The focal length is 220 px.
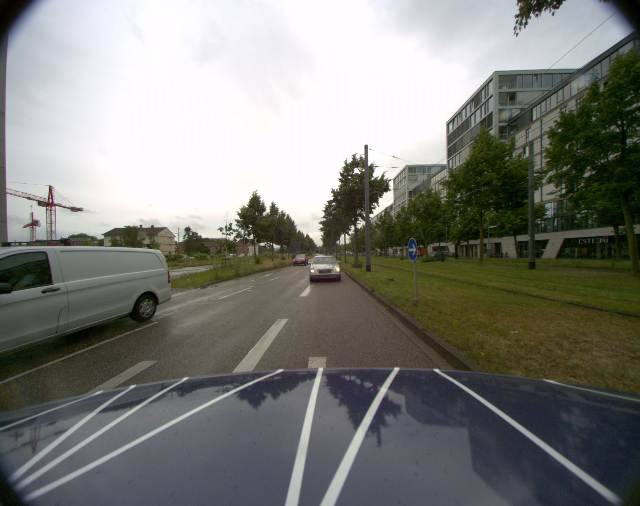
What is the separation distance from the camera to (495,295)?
7.44 meters

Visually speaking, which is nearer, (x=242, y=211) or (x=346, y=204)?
(x=346, y=204)

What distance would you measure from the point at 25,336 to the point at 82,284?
1102 millimetres

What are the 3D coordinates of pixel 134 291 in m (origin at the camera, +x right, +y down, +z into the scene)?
(-4.44, 0.86, 5.35)

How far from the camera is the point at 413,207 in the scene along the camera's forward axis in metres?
29.4

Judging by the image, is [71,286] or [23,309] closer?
[23,309]

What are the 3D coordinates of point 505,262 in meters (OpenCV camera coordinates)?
(23.31, 0.87, 28.46)

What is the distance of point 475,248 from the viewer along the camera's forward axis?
194ft

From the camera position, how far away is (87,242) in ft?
108

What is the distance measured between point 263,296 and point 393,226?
144ft

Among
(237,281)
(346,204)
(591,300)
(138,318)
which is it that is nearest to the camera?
(138,318)

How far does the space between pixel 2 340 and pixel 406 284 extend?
10906mm

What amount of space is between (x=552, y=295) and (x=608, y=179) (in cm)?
964

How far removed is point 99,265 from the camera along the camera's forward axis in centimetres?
469

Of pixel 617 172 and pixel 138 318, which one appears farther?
pixel 617 172

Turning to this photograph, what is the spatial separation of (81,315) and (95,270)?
91 cm

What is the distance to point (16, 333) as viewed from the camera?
3.37 meters

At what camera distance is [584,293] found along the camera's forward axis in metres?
7.34

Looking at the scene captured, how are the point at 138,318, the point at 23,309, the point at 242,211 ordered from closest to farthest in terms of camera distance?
the point at 23,309 → the point at 138,318 → the point at 242,211

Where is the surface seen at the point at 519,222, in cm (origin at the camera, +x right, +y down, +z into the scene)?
(2403, -403, 2726)

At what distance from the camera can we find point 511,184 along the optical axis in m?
18.0

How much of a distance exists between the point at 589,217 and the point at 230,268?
1250 inches

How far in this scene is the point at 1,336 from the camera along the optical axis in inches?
126
